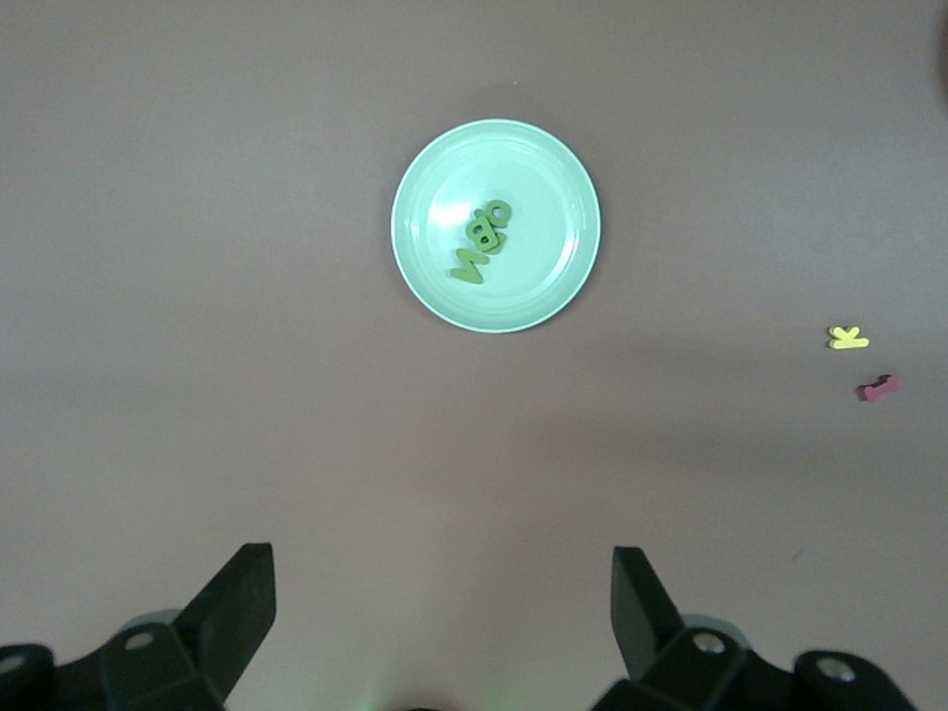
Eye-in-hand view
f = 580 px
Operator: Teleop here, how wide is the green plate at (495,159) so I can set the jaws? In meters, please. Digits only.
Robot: 0.199
